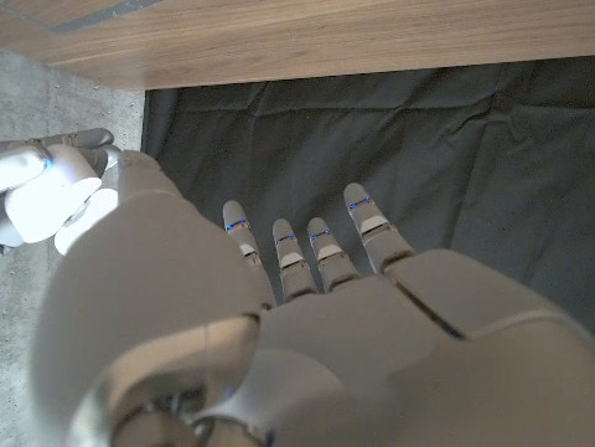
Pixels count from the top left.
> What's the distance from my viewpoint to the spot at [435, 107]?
44.8 centimeters.
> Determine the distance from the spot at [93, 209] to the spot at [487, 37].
43.6 centimeters.
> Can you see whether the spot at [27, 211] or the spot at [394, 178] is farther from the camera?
The spot at [394, 178].
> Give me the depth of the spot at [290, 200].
55.8 centimeters.
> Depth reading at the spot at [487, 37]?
34.9 centimeters.
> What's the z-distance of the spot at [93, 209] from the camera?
16.1 centimeters.
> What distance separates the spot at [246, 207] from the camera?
60.2 centimeters.
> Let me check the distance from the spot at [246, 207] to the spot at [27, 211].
46.0 centimeters.
